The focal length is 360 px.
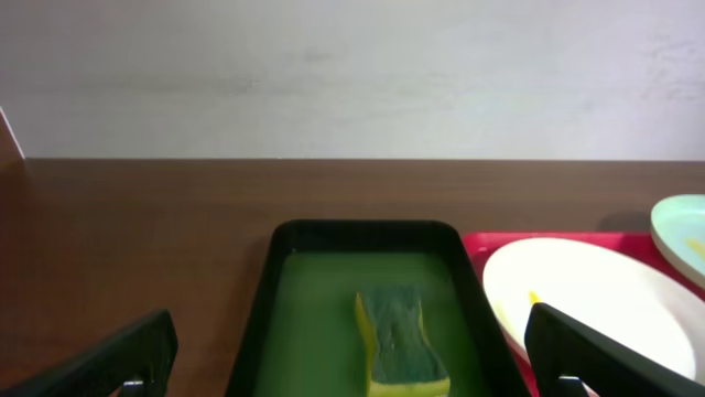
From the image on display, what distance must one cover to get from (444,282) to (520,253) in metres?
0.088

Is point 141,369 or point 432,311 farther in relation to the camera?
point 432,311

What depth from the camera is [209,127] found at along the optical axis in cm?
60.4

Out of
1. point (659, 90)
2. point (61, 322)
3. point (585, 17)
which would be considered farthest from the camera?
point (659, 90)

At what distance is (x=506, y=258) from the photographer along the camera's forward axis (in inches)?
14.08

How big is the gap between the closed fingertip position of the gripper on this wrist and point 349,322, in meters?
0.225

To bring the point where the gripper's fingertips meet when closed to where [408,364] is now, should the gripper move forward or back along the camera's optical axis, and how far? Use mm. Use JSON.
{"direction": "forward", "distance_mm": 152}

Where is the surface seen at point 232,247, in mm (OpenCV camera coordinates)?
(-135, 54, 401)

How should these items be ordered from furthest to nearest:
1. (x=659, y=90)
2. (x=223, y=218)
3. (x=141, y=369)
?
(x=659, y=90) > (x=223, y=218) > (x=141, y=369)

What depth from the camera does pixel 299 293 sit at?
33.7 cm

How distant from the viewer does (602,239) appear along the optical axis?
0.406 m

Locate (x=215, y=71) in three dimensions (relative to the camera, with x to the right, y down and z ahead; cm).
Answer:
(-21.7, -20.2, 56.0)

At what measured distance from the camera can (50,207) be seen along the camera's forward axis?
0.471 metres

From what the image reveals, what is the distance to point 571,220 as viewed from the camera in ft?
1.517

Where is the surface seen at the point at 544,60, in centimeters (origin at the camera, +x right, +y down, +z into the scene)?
(30.0, -21.9, 55.7)

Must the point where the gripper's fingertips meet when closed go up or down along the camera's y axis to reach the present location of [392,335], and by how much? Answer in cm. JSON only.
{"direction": "down", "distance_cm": 6.8}

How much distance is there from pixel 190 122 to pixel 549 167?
61.5cm

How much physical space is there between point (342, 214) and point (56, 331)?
30.3 cm

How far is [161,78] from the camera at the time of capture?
564 millimetres

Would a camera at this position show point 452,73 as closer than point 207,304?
No

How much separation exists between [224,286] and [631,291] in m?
0.395

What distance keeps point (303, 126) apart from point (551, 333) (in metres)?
0.560

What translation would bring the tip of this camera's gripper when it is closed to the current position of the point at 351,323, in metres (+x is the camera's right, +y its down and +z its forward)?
(0.000, 0.073, 0.212)

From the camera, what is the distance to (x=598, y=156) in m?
0.636

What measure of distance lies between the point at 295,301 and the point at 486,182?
365 mm

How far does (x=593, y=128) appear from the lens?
2.005 ft

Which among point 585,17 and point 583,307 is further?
point 585,17
